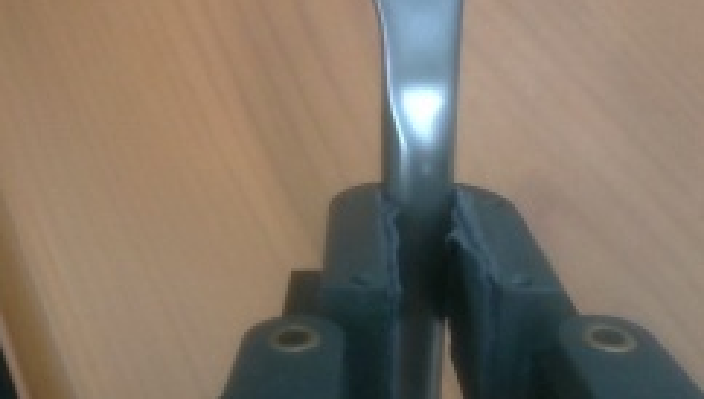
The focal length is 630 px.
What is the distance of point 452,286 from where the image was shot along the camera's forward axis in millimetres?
90

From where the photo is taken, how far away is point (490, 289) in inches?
2.94

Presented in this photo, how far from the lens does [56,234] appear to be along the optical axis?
0.19 metres

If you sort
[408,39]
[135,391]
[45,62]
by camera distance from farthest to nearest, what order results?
[45,62] → [135,391] → [408,39]

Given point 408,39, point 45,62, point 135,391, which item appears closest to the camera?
point 408,39

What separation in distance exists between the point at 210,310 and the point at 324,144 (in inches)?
2.25

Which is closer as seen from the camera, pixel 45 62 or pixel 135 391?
pixel 135 391

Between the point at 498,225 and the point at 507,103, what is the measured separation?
0.336 feet

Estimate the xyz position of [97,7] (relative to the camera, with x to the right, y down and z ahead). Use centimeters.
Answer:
(-8.5, -6.4, 21.0)

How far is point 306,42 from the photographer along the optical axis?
196mm

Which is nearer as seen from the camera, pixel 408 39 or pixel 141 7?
pixel 408 39

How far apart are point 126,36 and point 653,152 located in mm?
164

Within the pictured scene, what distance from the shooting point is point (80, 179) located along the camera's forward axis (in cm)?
19.4

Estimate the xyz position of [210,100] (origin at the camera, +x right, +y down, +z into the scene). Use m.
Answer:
(-0.043, -0.031, 0.195)

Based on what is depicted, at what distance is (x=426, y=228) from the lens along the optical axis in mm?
93

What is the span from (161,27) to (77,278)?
0.08 metres

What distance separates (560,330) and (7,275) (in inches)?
6.83

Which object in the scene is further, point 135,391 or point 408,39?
point 135,391

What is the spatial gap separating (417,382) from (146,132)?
0.433 feet

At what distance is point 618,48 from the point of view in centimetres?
18.1

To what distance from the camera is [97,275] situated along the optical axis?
0.609ft

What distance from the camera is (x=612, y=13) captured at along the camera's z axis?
184 mm

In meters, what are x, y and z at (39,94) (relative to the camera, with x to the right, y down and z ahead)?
(-0.101, -0.034, 0.204)
